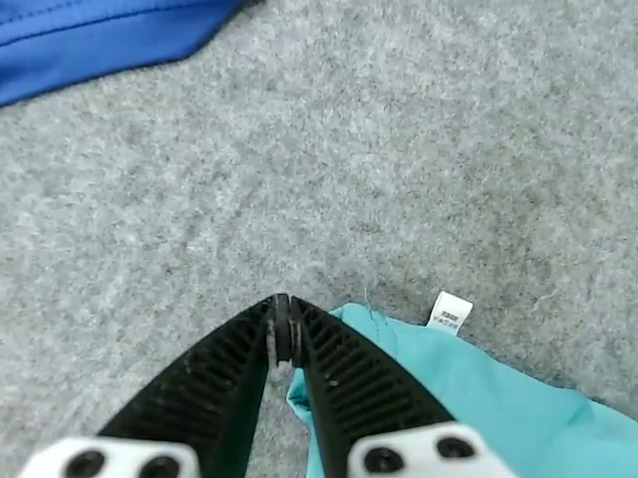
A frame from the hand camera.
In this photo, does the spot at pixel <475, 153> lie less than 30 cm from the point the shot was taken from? Yes
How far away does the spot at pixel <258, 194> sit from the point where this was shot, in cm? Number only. 16.2
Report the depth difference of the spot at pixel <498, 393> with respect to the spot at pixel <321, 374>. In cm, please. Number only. 6.3
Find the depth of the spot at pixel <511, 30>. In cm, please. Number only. 17.6
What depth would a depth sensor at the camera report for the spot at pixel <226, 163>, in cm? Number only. 16.1
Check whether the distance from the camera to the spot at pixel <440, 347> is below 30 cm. Yes
